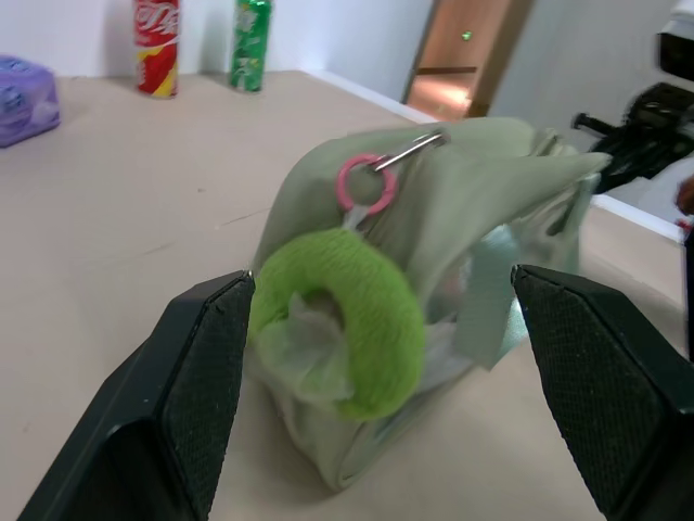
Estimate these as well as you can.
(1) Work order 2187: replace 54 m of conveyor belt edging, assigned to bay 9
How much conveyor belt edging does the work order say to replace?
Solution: 54 m
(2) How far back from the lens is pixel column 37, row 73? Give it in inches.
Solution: 15.7 inches
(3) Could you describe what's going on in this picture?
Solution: A pale green fabric bag with a fuzzy charm hanging from it sits between two black gripper fingers above a light-coloured tabletop. Two drink cans and a purple package stand toward the back of the table. Beyond them are pale walls, a doorway and part of another black mechanical device at the right.
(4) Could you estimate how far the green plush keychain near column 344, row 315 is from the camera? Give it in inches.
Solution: 6.0 inches
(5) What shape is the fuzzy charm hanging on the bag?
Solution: A rounded ring, like a donut
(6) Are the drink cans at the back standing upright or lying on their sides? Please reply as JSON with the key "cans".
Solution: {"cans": "upright"}
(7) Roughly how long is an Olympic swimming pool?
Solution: 50 metres
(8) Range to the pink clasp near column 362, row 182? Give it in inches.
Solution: 6.5 inches
